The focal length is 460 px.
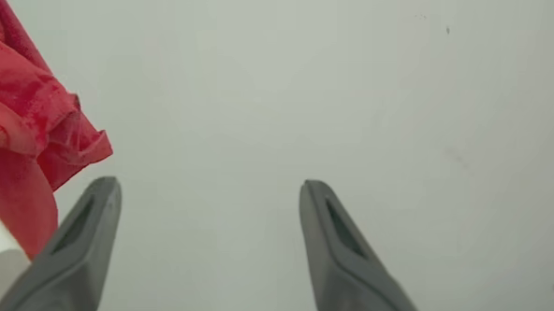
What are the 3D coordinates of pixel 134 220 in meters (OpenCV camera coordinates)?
(-0.228, 0.105, 0.705)

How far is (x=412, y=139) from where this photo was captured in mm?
612

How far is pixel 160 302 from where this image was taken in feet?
2.438

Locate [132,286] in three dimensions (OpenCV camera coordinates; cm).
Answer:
(-24.4, 22.1, 74.2)

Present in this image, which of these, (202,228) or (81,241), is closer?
(81,241)

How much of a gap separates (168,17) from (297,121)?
0.225 meters

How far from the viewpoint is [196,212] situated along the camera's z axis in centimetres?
68.7

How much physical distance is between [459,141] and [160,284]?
1.621 ft

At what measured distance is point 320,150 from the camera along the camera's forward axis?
0.634 metres

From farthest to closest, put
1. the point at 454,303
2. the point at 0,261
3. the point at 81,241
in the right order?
the point at 454,303 → the point at 0,261 → the point at 81,241

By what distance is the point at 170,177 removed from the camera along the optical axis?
2.223ft

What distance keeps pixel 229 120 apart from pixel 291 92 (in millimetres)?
95

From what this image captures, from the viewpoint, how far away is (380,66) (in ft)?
1.947

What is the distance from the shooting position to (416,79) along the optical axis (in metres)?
0.591

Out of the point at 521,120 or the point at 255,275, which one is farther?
the point at 255,275

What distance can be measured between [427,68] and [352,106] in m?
0.098

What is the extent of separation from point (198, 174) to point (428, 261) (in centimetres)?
34.3

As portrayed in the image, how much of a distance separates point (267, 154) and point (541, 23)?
0.357m

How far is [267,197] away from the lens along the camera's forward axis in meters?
0.663

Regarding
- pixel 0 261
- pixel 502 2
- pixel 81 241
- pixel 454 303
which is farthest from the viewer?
pixel 454 303

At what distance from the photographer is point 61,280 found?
0.077 meters

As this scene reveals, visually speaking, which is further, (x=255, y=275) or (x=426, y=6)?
(x=255, y=275)

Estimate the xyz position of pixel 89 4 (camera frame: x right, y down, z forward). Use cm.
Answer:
(-26.6, -21.6, 62.2)
